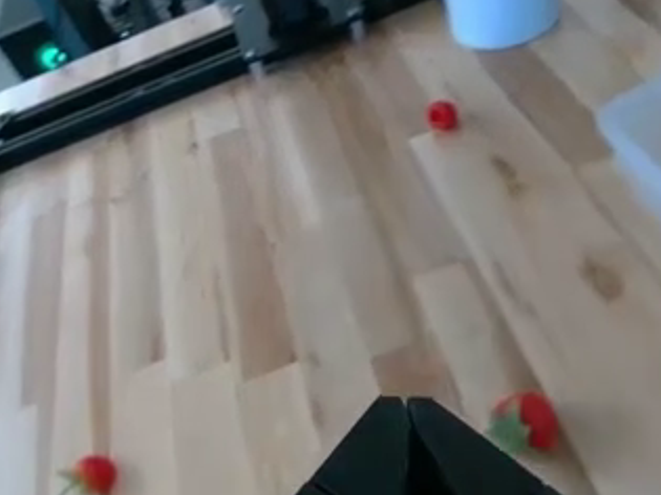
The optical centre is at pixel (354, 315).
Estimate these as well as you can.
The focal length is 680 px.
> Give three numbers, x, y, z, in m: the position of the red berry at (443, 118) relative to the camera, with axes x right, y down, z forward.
(0.072, -0.158, 0.544)
